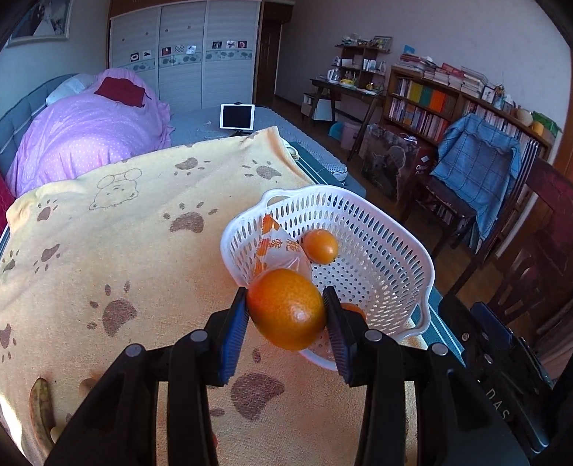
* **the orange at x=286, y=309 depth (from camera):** 0.096 m
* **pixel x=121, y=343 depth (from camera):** 0.157 m
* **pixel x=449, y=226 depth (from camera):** 1.093 m
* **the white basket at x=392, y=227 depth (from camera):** 0.222 m
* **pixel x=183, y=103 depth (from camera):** 2.859 m
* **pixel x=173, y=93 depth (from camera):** 2.688 m
